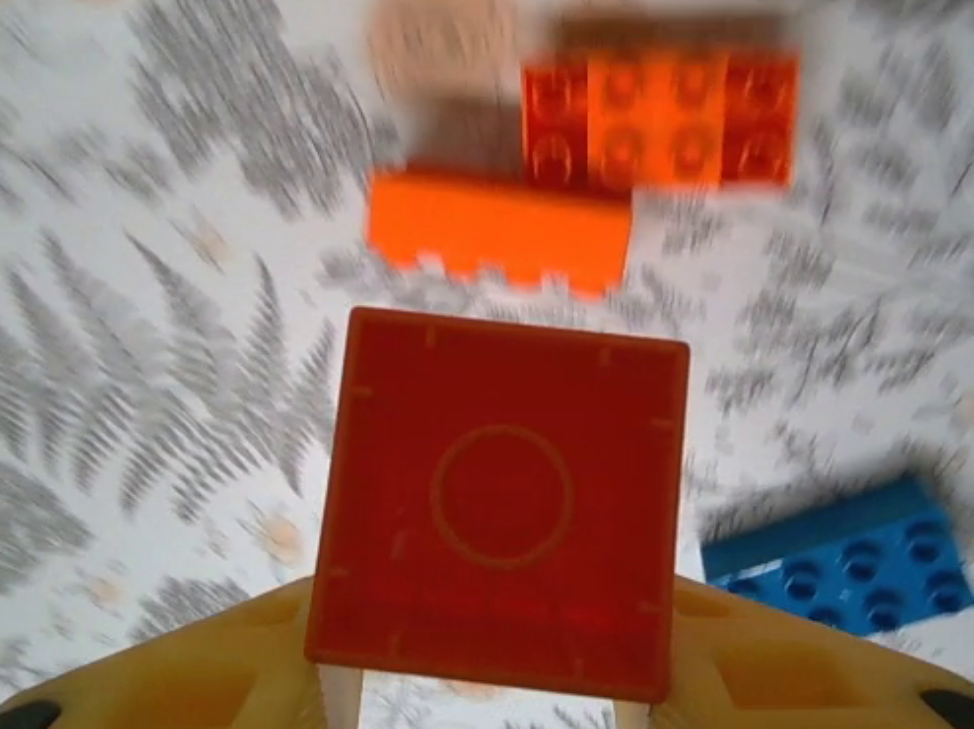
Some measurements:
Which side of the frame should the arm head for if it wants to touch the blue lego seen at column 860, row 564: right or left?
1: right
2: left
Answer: 1
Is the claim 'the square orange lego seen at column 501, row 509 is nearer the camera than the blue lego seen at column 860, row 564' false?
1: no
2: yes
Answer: 1
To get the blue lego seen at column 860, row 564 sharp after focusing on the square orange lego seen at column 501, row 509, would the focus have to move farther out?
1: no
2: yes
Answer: 2
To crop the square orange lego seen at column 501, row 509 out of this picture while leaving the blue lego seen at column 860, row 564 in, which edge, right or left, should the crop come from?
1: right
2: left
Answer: 2
